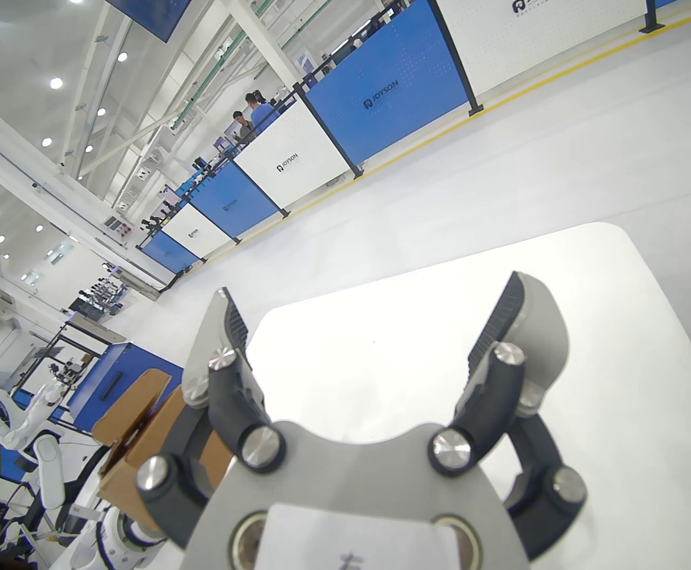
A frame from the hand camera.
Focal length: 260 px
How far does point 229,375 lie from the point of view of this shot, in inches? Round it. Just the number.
3
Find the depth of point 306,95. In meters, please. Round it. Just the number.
2.77
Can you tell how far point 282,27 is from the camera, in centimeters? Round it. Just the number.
361
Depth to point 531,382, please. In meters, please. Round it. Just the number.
0.07
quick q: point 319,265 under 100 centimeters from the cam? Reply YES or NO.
NO
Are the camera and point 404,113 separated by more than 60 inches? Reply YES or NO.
YES
